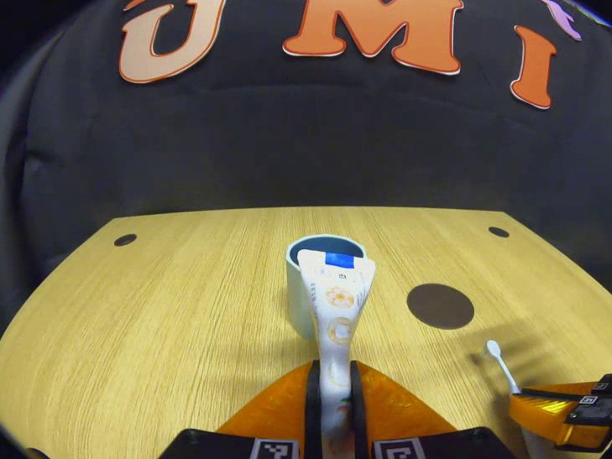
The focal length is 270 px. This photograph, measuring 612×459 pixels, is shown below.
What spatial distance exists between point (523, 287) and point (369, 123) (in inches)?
19.46

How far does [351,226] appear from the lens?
22.72 inches

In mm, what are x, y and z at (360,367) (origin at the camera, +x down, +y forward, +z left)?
(85, 126, -28)

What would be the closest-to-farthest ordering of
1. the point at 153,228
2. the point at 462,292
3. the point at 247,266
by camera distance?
1. the point at 462,292
2. the point at 247,266
3. the point at 153,228

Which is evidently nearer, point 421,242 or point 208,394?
point 208,394

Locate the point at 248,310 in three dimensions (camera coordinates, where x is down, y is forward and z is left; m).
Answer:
(0.124, 0.350, 0.081)

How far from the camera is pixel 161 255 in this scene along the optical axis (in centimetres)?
48.4

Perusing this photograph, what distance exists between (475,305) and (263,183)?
0.528 m

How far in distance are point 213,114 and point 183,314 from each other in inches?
18.27

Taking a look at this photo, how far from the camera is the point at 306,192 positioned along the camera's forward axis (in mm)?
640

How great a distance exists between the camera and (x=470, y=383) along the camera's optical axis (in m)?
0.208

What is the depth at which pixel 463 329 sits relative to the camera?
28.9 cm

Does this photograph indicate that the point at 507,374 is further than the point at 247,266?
No

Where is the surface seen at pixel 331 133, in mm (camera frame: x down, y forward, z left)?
(-242, 560, -50)

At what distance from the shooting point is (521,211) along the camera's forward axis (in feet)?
2.115

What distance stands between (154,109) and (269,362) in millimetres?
634

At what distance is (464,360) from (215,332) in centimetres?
31.3

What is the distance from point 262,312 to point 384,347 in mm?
170

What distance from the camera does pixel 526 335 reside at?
25.6 cm

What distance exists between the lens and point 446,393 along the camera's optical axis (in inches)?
7.98

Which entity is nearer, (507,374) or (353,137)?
(507,374)

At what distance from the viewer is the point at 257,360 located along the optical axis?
0.869ft

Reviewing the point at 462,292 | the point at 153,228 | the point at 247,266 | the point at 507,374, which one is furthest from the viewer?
the point at 153,228
